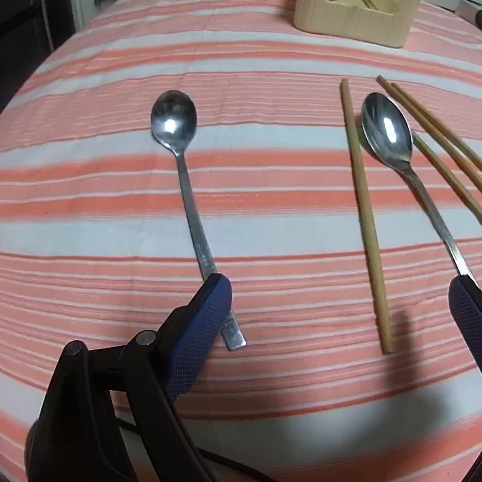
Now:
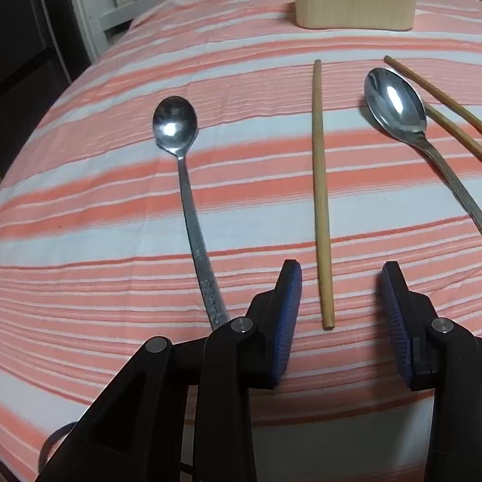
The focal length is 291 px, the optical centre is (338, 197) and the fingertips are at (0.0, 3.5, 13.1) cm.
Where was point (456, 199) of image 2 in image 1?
[433, 226]
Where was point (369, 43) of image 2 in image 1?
[363, 58]
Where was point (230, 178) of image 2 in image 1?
[231, 185]
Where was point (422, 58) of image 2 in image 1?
[412, 82]
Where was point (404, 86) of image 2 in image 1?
[396, 113]
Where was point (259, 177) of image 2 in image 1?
[259, 187]
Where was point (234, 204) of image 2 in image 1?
[236, 212]
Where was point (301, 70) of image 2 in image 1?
[298, 78]
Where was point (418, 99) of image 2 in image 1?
[407, 128]
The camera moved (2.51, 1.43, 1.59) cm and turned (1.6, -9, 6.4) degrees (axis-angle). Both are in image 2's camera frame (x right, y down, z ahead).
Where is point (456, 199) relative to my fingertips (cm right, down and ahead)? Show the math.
Same point in image 1: (433, 226)
Lens distortion: small
With the camera's turn undone = (433, 226) rotated by (-1.6, 9, -6.4) degrees = (490, 222)
Disparity in x = 490 - 456 = 34 px
Pixels from centre = 490 - 338 = 152 px
Depth = (focal length · move right - pixels from centre · move ahead) / disparity = (291 · 2.51 - 152 · 1.59) / 34 = (730.41 - 241.68) / 34 = 488.73 / 34 = 14.4 cm
Right of the camera ≈ 6.2 cm
Down from the camera ≈ 0.1 cm
Offset = (right, down, depth) - fingertips = (6.2, 0.1, 14.4) - (0.0, 3.5, 13.1) = (6.2, -3.4, 1.3) cm
Between the fingers? no
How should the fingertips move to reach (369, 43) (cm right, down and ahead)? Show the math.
Same point in image 1: (363, 58)
Lens distortion: too large to triangulate
Depth ≈ 29.2 cm
Right of the camera ≈ 3.5 cm
Down from the camera ≈ -17.3 cm
Offset = (right, down, depth) - fingertips = (3.5, -17.3, 29.2) - (0.0, 3.5, 13.1) = (3.5, -20.8, 16.1) cm
Between the fingers? no
